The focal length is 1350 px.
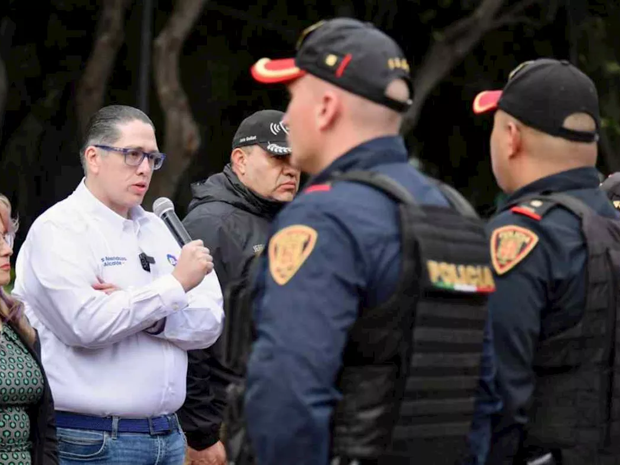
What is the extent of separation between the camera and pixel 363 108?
3.46 meters

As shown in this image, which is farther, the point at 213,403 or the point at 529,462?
the point at 213,403

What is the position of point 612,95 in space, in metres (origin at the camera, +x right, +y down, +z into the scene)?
(3.92, -1.77, 17.49)

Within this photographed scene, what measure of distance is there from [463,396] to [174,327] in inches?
76.4

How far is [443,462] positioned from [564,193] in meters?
1.05

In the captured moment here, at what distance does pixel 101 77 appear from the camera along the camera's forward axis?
533 inches

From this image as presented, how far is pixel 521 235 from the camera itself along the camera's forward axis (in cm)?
389

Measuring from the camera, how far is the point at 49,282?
196 inches

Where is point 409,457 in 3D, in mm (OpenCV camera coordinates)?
(245, 555, 3333)

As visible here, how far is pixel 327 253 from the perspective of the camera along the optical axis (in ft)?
10.6

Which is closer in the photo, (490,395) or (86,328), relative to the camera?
(490,395)

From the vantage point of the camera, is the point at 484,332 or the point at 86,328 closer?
the point at 484,332

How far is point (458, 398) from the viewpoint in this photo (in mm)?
3448

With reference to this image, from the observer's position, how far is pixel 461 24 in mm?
15816

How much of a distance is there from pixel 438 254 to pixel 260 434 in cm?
62

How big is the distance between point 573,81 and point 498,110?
244mm

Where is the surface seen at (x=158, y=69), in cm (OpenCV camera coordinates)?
(-152, -164, 1354)

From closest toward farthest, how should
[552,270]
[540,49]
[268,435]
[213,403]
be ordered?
[268,435] → [552,270] → [213,403] → [540,49]

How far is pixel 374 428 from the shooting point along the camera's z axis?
3278mm

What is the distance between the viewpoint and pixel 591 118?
162 inches

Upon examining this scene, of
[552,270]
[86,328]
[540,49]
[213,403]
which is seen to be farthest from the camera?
[540,49]

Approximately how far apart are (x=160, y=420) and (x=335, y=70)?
7.09 ft

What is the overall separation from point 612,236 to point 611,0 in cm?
1456
